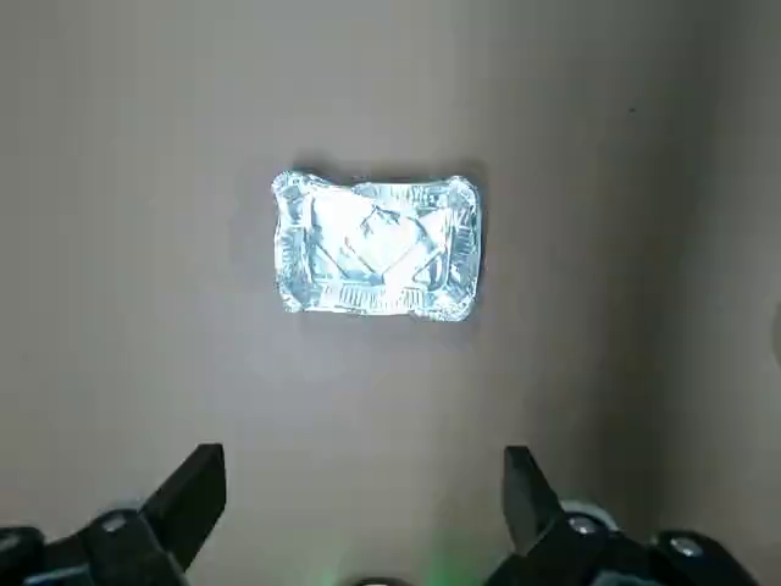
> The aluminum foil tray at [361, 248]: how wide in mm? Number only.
146
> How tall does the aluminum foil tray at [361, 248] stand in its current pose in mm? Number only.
45
